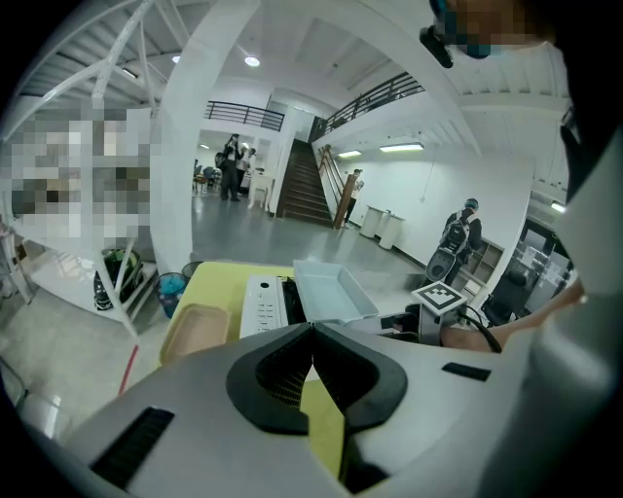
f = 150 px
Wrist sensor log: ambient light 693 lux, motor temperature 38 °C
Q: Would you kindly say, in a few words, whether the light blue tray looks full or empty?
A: It looks empty
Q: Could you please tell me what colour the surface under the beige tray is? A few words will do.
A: Yellow or yellow-green
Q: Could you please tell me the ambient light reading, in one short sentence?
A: The ambient light reading is 693 lux.
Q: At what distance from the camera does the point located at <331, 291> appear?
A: 1.3 ft
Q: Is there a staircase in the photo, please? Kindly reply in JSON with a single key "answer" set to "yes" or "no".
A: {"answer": "yes"}
